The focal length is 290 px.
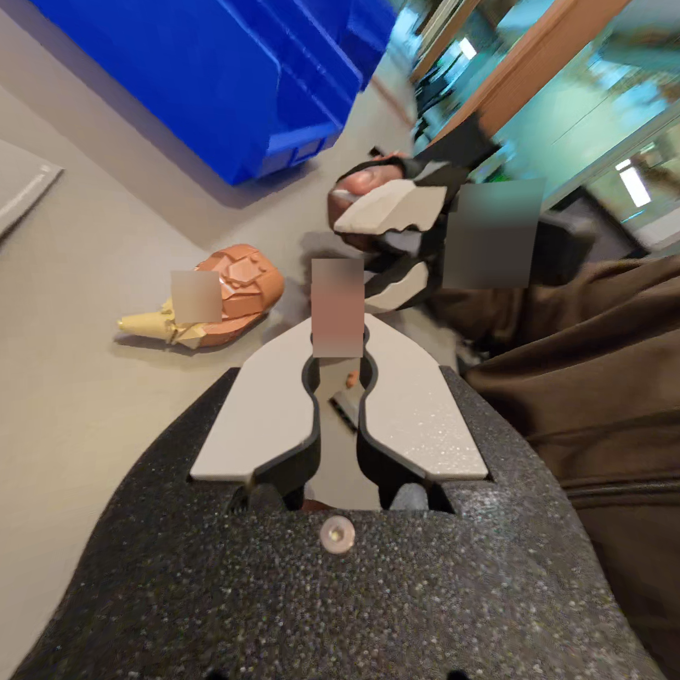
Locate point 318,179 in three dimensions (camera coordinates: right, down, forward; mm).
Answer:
(-28, -211, 375)

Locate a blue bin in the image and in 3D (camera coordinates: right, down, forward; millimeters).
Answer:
[220,73], at (-82, -184, 197)

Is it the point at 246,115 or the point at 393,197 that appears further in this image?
the point at 246,115

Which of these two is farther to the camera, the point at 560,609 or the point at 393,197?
the point at 393,197

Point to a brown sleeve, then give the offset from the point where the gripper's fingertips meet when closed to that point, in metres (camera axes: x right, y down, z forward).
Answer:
(570, 386), offset (0.228, 0.055, 0.138)

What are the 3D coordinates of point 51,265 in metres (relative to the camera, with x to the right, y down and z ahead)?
(-0.145, -0.037, 0.143)

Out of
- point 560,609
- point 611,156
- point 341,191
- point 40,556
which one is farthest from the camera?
point 611,156

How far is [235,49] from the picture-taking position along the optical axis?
0.184 m

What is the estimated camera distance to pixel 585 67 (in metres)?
3.328

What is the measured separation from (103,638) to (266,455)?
0.114 feet

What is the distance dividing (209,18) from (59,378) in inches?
8.97

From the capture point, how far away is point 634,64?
3037 mm

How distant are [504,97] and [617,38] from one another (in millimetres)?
3973

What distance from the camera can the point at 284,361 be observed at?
9.8 centimetres

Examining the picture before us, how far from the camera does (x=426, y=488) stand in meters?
0.063

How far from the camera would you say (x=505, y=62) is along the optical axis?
1.256 metres

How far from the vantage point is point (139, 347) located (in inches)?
5.92

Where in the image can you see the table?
(177, 404)

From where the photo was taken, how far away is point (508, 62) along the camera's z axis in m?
1.234

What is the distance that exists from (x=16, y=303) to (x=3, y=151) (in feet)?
0.312
